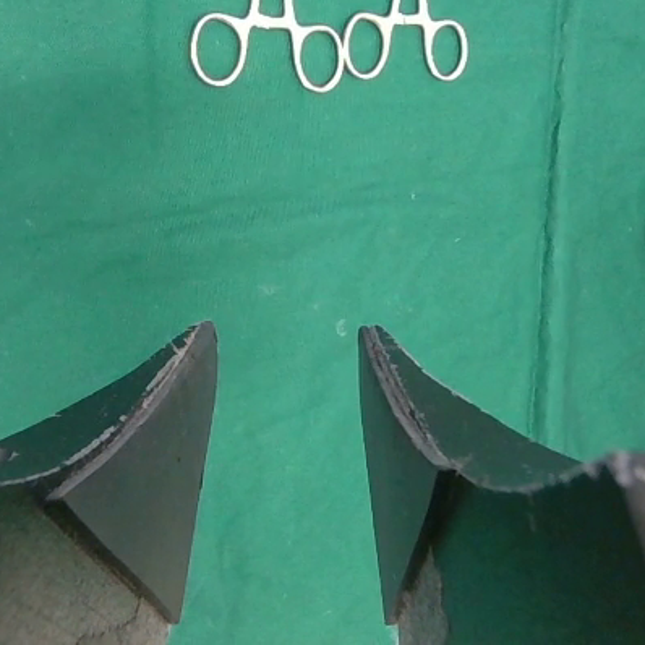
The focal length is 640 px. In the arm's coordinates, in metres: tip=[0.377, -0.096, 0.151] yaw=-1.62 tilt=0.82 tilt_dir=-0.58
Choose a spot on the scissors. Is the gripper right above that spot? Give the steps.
Scissors: at (229, 21)
Spot straight below the gripper: (153, 246)
Gap right in the picture ~ 0.034 m
Gap up in the picture ~ 0.091 m
Picture right, in the arm's axes = (cos(yaw), sin(yaw)) = (cos(-1.62), sin(-1.62)) = (-0.049, -0.999)
Picture up, in the arm's axes = (-sin(yaw), cos(yaw)) = (0.999, -0.049)
Move = gap right * picture right + gap up * picture up = 0.034 * (-0.049, -0.999) + 0.091 * (0.999, -0.049) = (0.089, -0.038) m
New position = tip + move = (0.377, -0.096) + (0.089, -0.038) = (0.466, -0.134) m
Length of the move = sqrt(0.089**2 + (-0.038)**2) = 0.097 m
Lined up (within 0.02 m)? 0.097 >= 0.02, so no
